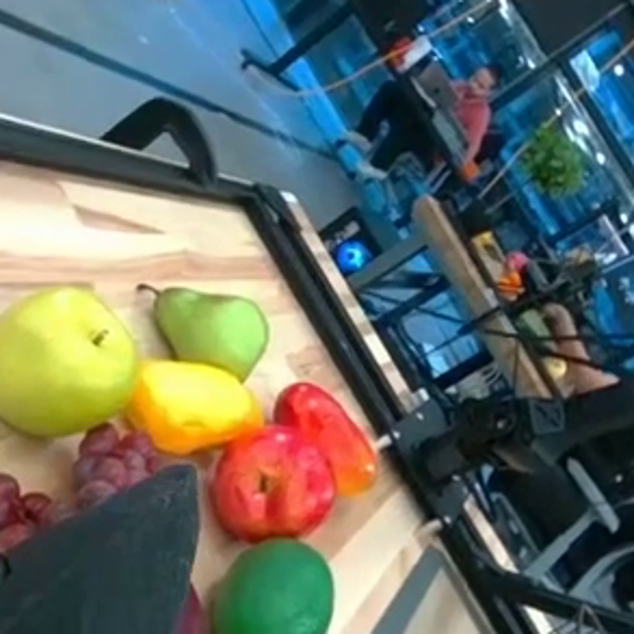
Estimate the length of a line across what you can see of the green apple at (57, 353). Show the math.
Actual span ≈ 7.6 cm
Edges: (57, 288), (57, 436)
Span in the image = 436 − 288 = 148 px
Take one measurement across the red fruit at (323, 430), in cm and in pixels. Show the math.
Actual span ≈ 10.7 cm
Edges: (288, 390), (371, 484)
Span in the image = √((371 − 288)² + (484 − 390)²) = 125 px
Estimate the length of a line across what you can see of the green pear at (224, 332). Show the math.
Actual span ≈ 8.6 cm
Edges: (155, 309), (265, 346)
Span in the image = √((265 − 155)² + (346 − 309)²) = 116 px
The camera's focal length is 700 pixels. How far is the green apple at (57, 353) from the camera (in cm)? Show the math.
Distance = focal length × actual span ÷ span in the image = 700 × 7.6 ÷ 148 = 35.9 cm
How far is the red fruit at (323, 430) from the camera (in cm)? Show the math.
Distance = focal length × actual span ÷ span in the image = 700 × 10.7 ÷ 125 = 59.9 cm
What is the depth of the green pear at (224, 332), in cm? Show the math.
Distance = focal length × actual span ÷ span in the image = 700 × 8.6 ÷ 116 = 51.9 cm
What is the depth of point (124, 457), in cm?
36.2
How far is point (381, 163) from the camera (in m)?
4.242
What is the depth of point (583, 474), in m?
2.191
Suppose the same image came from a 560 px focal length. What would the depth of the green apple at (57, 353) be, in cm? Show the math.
Distance = focal length × actual span ÷ span in the image = 560 × 7.6 ÷ 148 = 28.8 cm
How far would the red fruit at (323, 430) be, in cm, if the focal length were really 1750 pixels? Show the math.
Distance = focal length × actual span ÷ span in the image = 1750 × 10.7 ÷ 125 = 149.8 cm
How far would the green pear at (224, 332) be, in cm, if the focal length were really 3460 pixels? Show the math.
Distance = focal length × actual span ÷ span in the image = 3460 × 8.6 ÷ 116 = 256.5 cm
